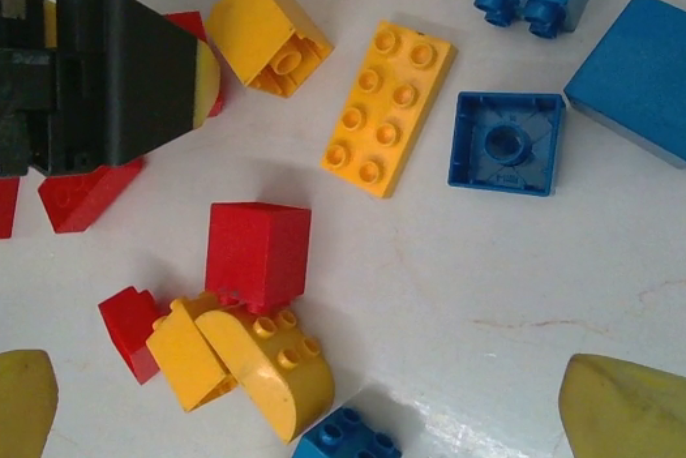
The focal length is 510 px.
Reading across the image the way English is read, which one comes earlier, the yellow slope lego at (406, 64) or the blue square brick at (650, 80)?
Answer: the yellow slope lego
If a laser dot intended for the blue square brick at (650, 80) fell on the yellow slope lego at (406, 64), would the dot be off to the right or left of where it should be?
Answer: left
